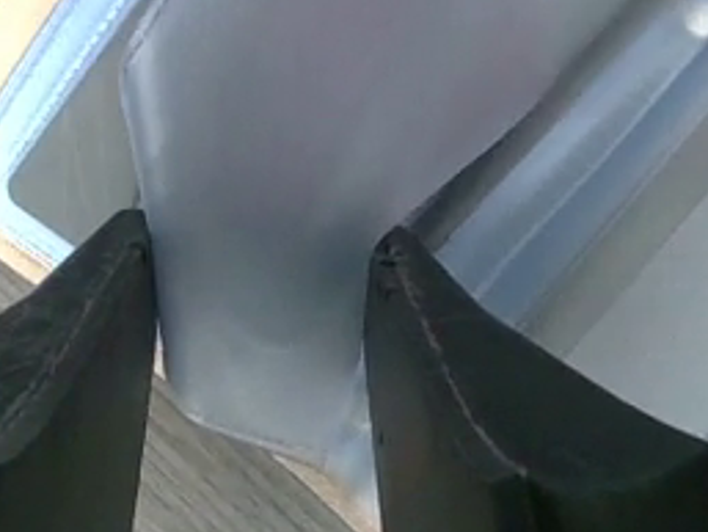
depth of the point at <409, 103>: 14.6cm
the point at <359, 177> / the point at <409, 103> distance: 1.3cm
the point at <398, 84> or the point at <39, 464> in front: the point at <39, 464>
